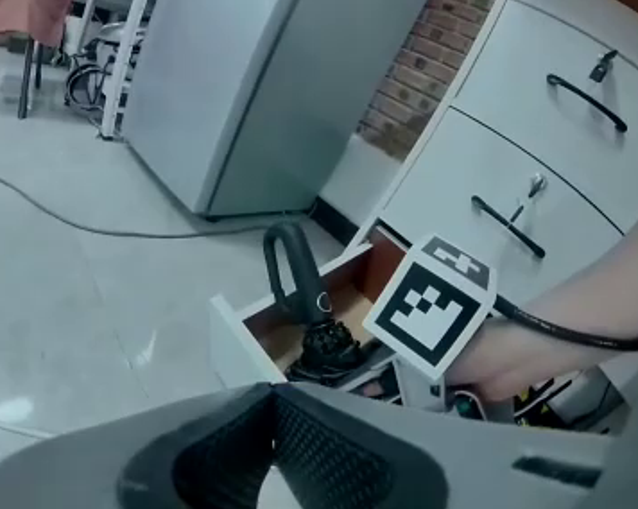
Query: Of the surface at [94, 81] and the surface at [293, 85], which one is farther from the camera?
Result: The surface at [94, 81].
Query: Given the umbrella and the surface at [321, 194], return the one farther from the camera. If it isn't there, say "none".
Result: The surface at [321, 194].
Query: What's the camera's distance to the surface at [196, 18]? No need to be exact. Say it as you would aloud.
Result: Four hundred fifty-five millimetres.
